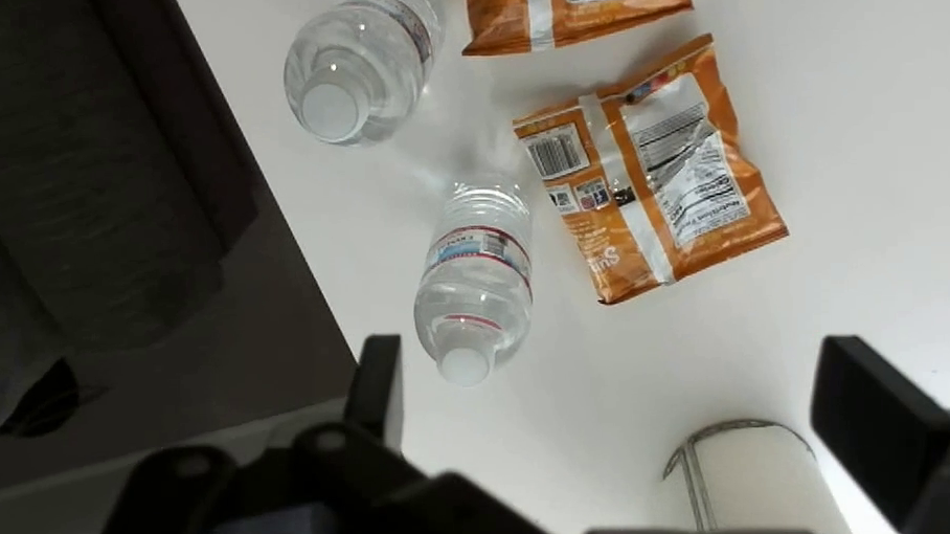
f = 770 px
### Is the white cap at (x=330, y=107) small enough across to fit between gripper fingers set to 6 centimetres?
yes

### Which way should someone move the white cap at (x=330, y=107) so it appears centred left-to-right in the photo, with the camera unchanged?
right

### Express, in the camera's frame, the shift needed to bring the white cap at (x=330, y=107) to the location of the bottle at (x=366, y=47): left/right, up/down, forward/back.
right 1.3 centimetres, up 2.8 centimetres, forward 1.2 centimetres

